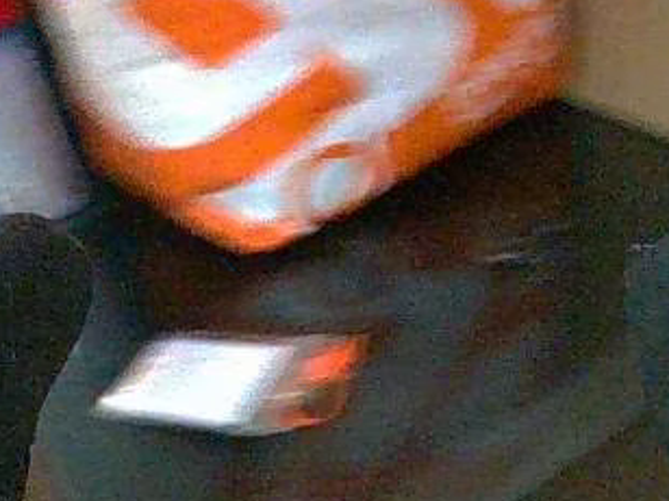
Prompt: The spot at pixel column 118, row 450 nearer to the lens than the spot at pixel column 394, row 150? Answer yes or no.
Response: Yes.

Prompt: The spot at pixel column 418, row 274 nearer to the lens than the spot at pixel column 498, row 456? Answer yes or no.
Response: No.

Prompt: The spot at pixel column 70, row 324 nearer to the lens than the spot at pixel column 161, row 120? Answer yes or no.
Response: Yes.

Prompt: Can you measure the spot at pixel column 394, row 150 to the spot at pixel column 418, row 274? No need to be exact.
Response: Around 3 inches.

